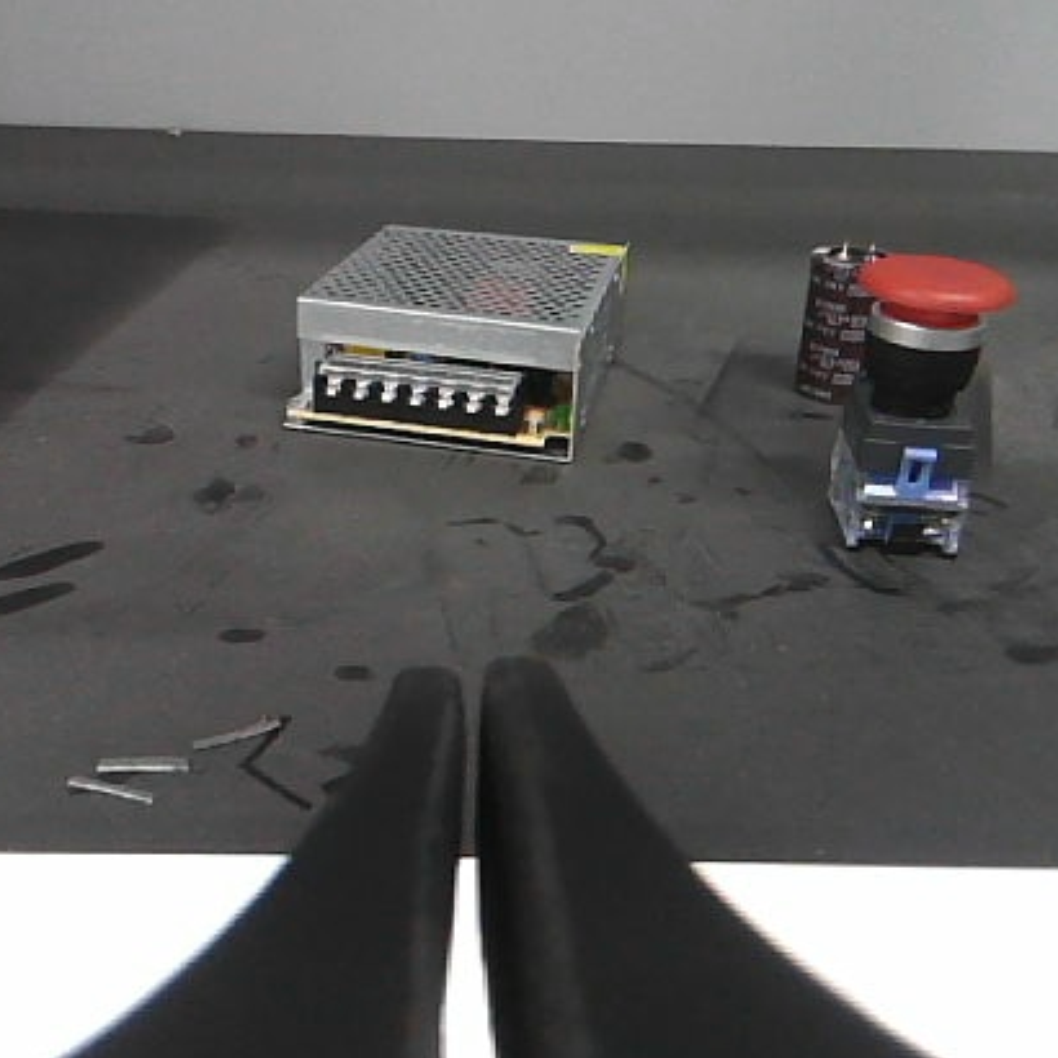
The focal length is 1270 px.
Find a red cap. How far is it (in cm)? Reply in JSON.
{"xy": [935, 292], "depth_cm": 33.0}
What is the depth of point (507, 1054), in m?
0.091
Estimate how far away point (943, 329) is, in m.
0.332
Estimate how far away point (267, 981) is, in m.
0.070
